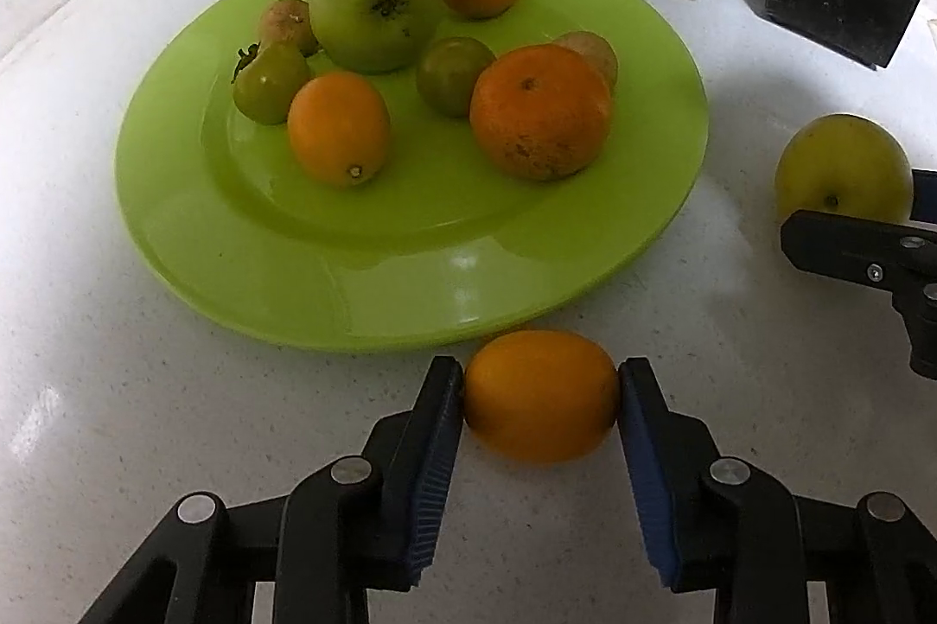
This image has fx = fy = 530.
From the camera's view, which way should the small orange @ (542, 396) not be slid if it is meant to get closer to the green apple sideways: left or right?
A: left
B: right
B
In a depth map coloured red for near and blue for far, would the green apple be bluer than the small orange @ (542, 396)?
A: no
B: yes
B
If a visual-servo error is the small orange @ (542, 396)'s pixel position minus the green apple's, does the x part of that error point left or right?
A: right
B: left
A
Which is nearer to bumping into the bottom border of the picture: the green apple or the largest?
A: the green apple
B: the largest
B
In a camera coordinate system whose z axis points into the scene, would the small orange @ (542, 396) sit at a lower z than the green apple?
A: yes
B: no
A
